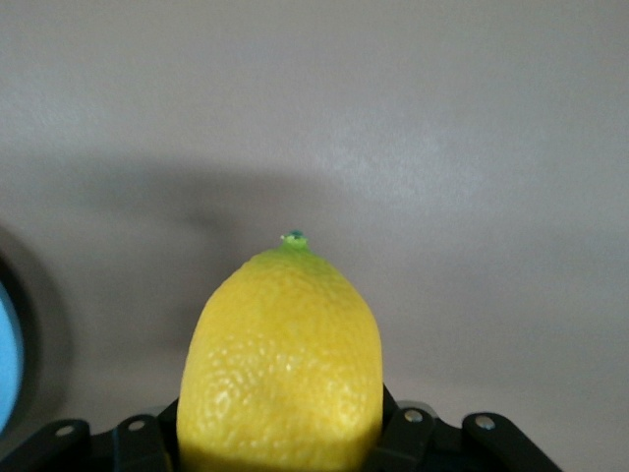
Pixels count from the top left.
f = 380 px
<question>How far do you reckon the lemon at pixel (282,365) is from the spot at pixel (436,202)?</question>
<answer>Straight line: 7.2 in.</answer>
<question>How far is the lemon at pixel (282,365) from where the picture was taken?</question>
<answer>The camera is 3.6 in from the lemon at pixel (282,365).</answer>
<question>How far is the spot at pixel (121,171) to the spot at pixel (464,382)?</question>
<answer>About 10.6 in.</answer>
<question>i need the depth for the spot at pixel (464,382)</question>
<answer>Around 10.4 in.</answer>
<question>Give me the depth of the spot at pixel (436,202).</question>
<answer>I'd say 9.7 in.</answer>
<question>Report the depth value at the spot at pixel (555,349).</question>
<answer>Depth: 10.3 in.</answer>
